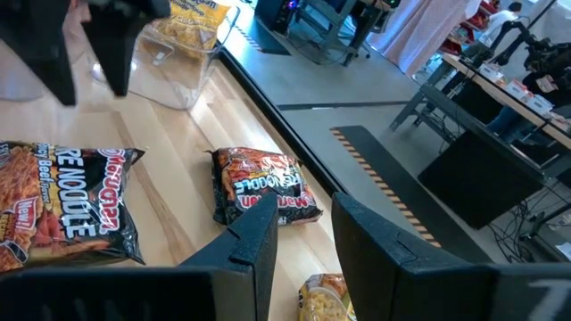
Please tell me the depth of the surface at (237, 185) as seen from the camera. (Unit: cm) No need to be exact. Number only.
33

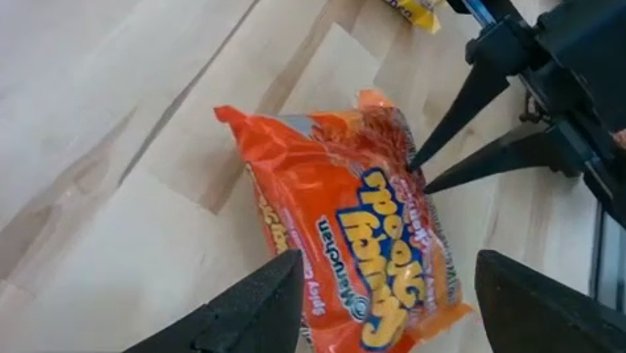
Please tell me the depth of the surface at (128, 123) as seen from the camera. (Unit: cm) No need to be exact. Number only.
20

